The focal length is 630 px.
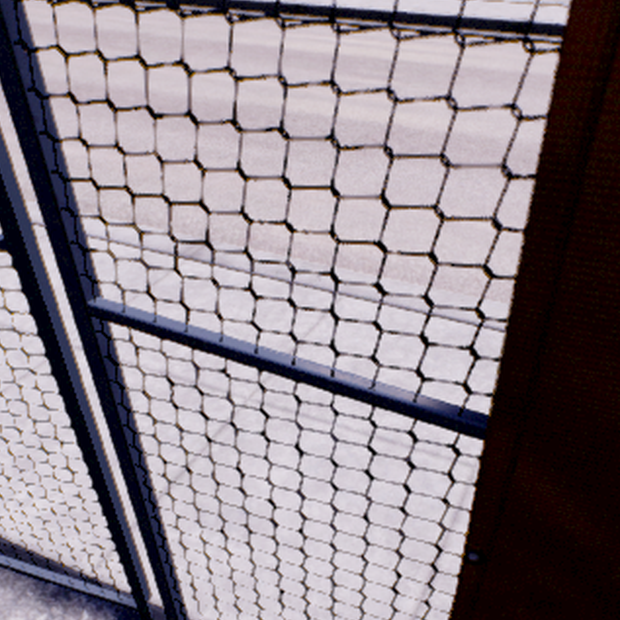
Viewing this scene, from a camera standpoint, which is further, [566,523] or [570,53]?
[566,523]

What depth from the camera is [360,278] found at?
4477 millimetres

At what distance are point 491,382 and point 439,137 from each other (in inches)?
213

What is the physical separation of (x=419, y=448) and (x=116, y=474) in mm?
1458

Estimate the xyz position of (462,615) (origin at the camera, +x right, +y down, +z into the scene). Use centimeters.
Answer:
(27, 53, 100)

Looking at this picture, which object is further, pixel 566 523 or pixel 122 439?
pixel 122 439

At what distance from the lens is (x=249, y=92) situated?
10160mm

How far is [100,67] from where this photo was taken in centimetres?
1165

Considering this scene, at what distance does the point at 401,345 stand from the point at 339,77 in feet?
26.8

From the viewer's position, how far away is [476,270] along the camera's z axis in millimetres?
5187

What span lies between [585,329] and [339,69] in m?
11.5

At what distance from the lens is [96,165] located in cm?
746

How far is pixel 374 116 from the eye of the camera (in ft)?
29.7

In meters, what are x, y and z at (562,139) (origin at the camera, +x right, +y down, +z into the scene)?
(0.24, -0.15, 0.61)

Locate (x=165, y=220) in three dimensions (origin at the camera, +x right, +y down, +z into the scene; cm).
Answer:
(-132, -76, 614)

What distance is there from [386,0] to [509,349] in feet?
56.5

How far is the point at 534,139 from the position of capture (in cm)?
814

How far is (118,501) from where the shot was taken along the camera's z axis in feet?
6.61

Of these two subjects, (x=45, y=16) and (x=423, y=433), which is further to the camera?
(x=45, y=16)

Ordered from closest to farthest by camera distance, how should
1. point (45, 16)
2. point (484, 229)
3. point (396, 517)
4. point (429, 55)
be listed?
point (396, 517) < point (484, 229) < point (429, 55) < point (45, 16)

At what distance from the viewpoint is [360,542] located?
8.19 feet

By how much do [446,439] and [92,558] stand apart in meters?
1.73

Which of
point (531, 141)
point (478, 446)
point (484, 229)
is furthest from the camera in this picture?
point (531, 141)
